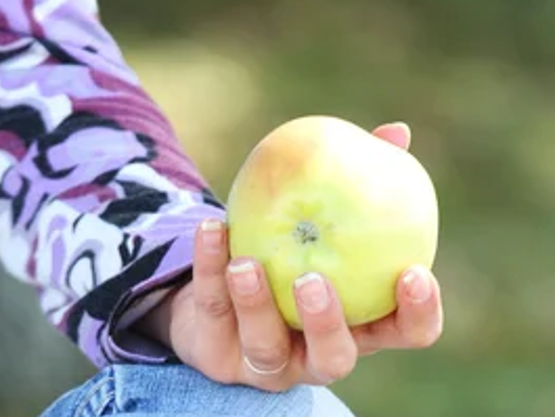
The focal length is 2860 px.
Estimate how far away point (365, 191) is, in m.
1.07
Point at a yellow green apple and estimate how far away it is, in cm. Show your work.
Location: (334, 214)
Endpoints: (237, 174), (434, 258)
Size in the image = sqrt((434 - 237)**2 + (258 - 174)**2) = 214 px
True size ~ 8.0 cm
Depth = focal length * true size / size in the image = 2860 * 8.0 / 214 = 106.9 cm
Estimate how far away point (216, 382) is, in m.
1.14
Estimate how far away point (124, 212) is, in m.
1.15
